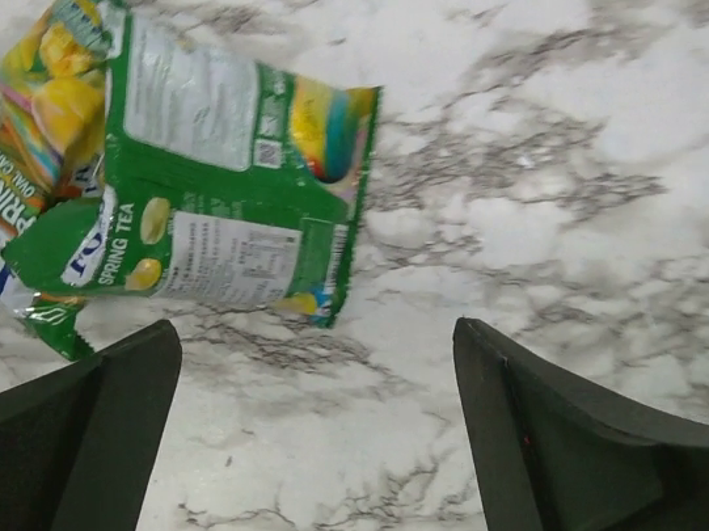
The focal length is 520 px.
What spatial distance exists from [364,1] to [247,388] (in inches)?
8.86

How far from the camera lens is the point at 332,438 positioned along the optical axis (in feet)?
0.961

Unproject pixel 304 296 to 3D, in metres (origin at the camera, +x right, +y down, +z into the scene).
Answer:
(-0.025, 0.016, 0.254)

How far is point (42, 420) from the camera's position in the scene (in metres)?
0.078

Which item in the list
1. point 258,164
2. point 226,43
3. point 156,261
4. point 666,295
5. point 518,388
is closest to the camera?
point 518,388

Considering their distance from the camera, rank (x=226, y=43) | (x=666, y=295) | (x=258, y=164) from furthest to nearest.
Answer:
(x=666, y=295) → (x=226, y=43) → (x=258, y=164)

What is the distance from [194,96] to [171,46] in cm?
2.1

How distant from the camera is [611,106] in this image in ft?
1.008

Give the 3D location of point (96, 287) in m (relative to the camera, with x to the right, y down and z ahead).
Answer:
(-0.096, 0.008, 0.188)

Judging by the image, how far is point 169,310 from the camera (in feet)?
0.909

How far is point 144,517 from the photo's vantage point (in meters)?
0.280

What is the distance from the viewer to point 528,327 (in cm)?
30.6

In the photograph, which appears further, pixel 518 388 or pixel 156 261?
pixel 156 261

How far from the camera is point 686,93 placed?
1.028 feet

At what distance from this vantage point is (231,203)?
0.707 ft

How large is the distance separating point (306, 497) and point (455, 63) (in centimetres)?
26.2

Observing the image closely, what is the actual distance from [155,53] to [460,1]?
0.180m

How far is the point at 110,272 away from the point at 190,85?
0.269 feet

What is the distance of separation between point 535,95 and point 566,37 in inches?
1.54

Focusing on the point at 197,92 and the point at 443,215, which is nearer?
the point at 197,92

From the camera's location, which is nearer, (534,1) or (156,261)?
(156,261)

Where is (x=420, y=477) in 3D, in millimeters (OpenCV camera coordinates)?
(38, 124, 301)

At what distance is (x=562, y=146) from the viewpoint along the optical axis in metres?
0.304
